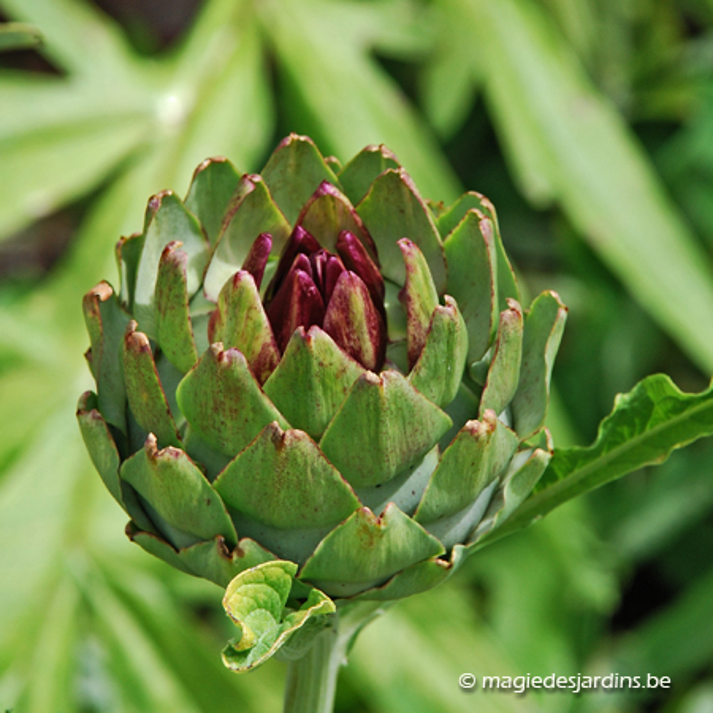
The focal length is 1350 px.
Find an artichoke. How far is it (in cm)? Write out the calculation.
Pixel: (316, 382)
Opposite edges: (154, 553), (491, 206)
Apparent size = sqrt((491 - 154)^2 + (553 - 206)^2) = 484 px
Real size ≈ 10.0 cm
Depth = focal length * real size / apparent size = 1350 * 10.0 / 484 = 27.9 cm
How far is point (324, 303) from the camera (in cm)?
28.8
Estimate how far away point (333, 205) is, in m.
0.300
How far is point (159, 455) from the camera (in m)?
0.265
